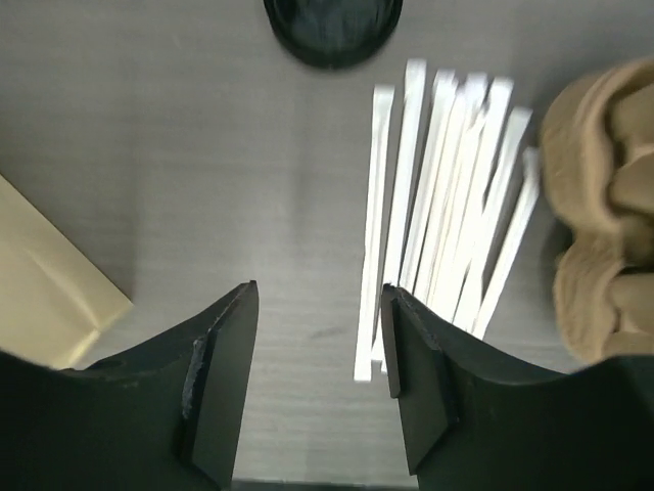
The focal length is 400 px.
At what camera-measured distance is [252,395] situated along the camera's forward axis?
13.83 inches

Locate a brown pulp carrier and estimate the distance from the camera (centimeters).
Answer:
[603, 205], 24.1 centimeters

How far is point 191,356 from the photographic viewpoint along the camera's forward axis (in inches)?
3.11

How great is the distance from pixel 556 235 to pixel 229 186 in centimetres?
27.1

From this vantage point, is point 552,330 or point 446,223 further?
point 552,330

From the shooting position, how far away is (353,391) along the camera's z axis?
35.3 centimetres

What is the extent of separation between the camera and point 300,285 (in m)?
0.333

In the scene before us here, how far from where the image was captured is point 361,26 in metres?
0.269

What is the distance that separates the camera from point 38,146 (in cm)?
30.6

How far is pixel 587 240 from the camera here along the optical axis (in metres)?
0.269

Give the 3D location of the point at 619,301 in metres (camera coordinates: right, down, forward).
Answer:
(0.183, 0.035, 0.248)

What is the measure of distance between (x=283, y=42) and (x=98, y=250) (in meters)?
0.218

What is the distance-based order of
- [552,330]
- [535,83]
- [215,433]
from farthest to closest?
1. [552,330]
2. [535,83]
3. [215,433]

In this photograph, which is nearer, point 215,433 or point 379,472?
point 215,433

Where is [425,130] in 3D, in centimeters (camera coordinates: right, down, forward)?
(7.5, -8.9, 31.1)

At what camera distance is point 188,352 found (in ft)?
0.266

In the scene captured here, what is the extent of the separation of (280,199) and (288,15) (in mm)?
129

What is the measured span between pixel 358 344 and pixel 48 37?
0.336 meters
